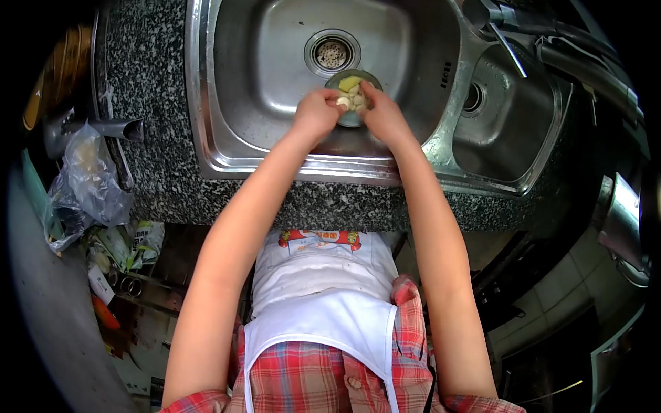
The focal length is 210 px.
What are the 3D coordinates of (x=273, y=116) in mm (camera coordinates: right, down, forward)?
(-119, -190, 370)

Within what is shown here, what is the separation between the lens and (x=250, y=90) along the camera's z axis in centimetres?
32.8

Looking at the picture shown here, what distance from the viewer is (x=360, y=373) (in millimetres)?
142

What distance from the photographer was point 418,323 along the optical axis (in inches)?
8.75

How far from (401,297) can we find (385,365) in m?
0.133

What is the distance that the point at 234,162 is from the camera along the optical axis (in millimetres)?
285

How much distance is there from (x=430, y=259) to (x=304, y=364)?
197mm

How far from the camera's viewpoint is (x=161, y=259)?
28.35 inches

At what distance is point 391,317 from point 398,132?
24.3 centimetres

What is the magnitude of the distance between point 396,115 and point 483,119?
1.150 feet

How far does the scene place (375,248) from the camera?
46.1 cm

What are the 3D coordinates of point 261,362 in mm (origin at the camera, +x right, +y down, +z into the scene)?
(-68, 137, 154)

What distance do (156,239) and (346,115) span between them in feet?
3.350

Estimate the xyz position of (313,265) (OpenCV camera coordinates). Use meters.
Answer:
(-0.039, 0.096, 0.394)

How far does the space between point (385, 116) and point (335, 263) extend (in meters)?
0.272

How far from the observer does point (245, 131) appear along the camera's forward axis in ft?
0.952

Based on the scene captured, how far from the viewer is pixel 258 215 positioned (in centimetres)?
23.9

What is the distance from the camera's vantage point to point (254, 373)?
14.4 centimetres
